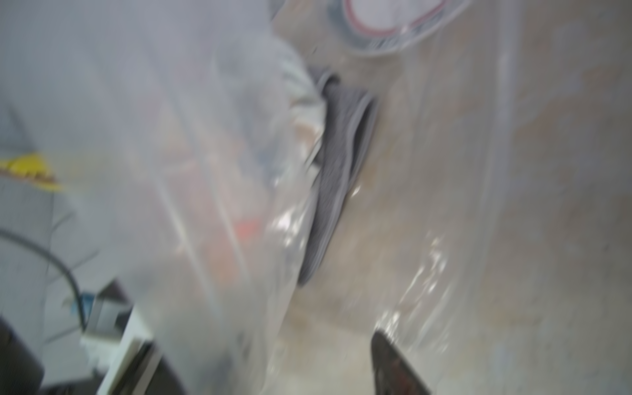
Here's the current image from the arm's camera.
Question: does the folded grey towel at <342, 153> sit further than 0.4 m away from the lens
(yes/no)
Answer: no

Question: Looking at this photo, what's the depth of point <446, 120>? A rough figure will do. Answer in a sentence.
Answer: It's roughly 0.16 m from the lens.

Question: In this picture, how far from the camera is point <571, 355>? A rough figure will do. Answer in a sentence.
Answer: That's 0.11 m.

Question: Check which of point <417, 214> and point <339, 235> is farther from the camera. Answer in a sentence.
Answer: Point <339, 235> is the farther one.

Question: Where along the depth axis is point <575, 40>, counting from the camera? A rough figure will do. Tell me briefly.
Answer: Estimated at 0.12 m.

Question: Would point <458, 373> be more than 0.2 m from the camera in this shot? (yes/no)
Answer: no

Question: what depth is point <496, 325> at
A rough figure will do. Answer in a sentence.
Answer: The depth is 0.13 m.

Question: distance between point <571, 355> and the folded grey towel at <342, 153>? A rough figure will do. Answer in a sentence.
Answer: The distance is about 0.17 m.

